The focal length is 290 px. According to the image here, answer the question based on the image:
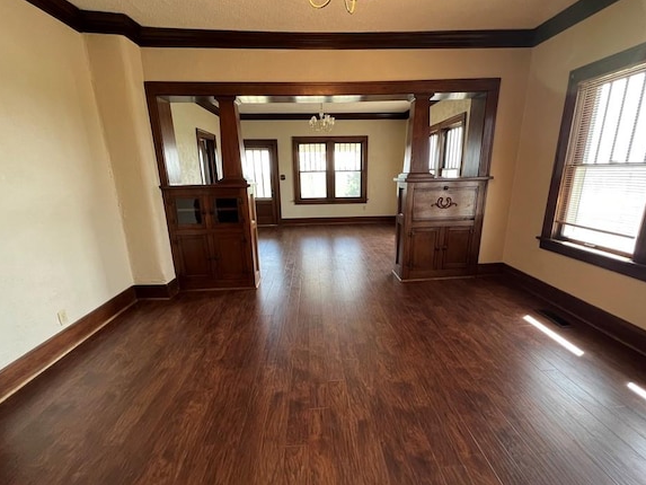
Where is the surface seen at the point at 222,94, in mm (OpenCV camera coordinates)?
(-1071, -1590, 3195)

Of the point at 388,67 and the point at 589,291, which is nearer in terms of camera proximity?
the point at 589,291

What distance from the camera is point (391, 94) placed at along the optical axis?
3260 mm

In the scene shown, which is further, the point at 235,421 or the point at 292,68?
the point at 292,68

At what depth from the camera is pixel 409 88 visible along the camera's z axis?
323cm

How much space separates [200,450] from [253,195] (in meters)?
2.93

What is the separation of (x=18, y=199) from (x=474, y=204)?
4293 millimetres

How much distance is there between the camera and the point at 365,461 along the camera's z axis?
1375 millimetres

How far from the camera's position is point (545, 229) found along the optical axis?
305 centimetres

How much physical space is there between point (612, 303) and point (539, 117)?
2.03m

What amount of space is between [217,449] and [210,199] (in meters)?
2.61

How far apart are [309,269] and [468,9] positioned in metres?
3.41

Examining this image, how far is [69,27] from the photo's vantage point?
8.71ft

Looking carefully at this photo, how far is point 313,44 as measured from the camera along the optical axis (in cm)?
314

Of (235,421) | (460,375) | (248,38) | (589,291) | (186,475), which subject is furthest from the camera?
(248,38)

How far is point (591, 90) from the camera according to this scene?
8.37ft

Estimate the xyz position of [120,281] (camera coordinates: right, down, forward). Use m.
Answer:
(-2.14, 0.42, 3.11)

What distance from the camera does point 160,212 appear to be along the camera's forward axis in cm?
335

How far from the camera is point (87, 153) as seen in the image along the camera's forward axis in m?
2.77

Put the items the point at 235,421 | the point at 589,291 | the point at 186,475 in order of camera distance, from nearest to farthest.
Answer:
1. the point at 186,475
2. the point at 235,421
3. the point at 589,291

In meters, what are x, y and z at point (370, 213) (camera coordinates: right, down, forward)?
(1.32, -0.77, 7.86)

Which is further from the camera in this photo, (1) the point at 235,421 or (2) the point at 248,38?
(2) the point at 248,38

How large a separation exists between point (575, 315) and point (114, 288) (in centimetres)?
456
